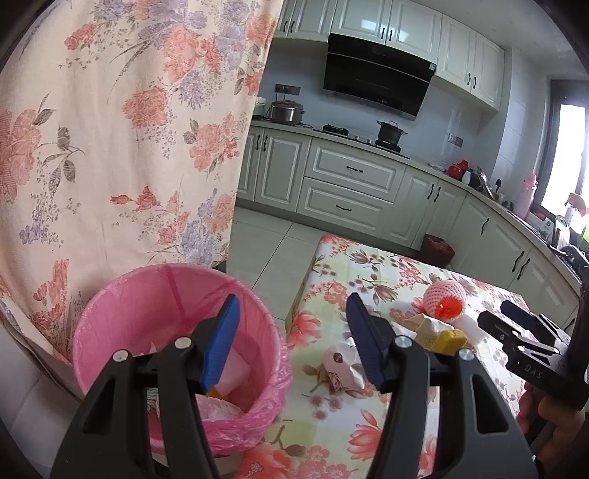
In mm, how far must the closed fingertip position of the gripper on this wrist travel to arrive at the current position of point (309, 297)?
262

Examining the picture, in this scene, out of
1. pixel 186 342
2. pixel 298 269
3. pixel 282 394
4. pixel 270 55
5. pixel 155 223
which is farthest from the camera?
pixel 270 55

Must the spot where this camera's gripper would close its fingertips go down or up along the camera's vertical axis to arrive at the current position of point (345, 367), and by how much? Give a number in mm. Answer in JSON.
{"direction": "down", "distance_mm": 113}

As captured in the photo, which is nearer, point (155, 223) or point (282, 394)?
point (282, 394)

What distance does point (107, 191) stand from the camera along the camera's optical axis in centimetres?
24.6

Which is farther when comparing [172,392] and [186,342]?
[186,342]

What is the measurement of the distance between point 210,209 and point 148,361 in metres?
0.540

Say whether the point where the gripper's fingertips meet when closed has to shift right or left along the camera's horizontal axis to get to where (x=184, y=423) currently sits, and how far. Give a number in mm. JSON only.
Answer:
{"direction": "left", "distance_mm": 28}

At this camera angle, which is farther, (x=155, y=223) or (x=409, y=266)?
(x=409, y=266)

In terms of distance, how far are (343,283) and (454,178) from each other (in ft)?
5.746

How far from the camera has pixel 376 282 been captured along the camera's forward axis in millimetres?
453

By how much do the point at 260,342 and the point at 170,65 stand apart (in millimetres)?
433

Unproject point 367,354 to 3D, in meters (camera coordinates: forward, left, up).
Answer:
(0.081, -0.030, -0.045)

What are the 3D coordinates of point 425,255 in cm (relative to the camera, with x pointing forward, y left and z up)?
(156.3, -103.9, -9.9)

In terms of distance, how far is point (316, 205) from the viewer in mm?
1825

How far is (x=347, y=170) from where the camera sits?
1.627m

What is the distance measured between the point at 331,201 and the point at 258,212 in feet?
2.161

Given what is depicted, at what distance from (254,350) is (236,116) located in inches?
21.19

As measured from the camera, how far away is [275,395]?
159 millimetres

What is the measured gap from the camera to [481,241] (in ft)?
3.698

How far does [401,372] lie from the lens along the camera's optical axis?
0.061m

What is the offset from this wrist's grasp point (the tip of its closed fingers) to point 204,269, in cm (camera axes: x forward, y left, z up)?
(15.7, 11.9, -0.1)

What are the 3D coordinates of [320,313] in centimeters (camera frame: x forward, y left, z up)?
(35.8, -4.5, -11.6)

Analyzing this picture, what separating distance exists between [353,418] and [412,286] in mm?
339

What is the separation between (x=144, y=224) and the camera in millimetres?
340

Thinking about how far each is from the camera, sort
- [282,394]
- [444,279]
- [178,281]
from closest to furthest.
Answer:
1. [282,394]
2. [178,281]
3. [444,279]

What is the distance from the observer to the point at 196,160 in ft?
1.442
